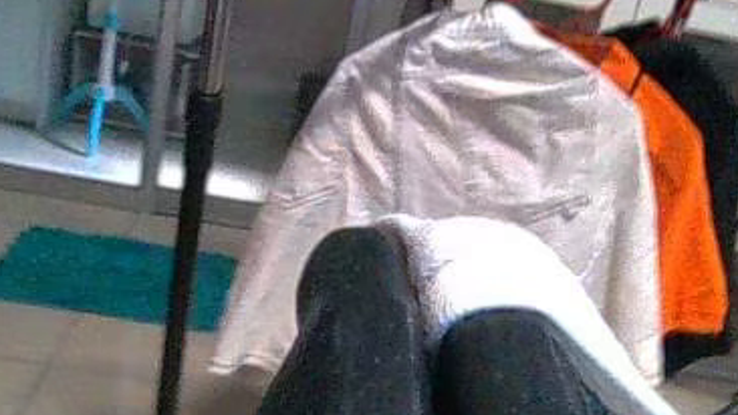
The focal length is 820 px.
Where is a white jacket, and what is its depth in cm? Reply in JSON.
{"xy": [456, 117], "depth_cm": 89.7}
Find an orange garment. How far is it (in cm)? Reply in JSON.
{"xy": [694, 285], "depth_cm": 92.2}
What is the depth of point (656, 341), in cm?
87.6
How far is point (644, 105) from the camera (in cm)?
91.7
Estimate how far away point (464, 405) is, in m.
0.068
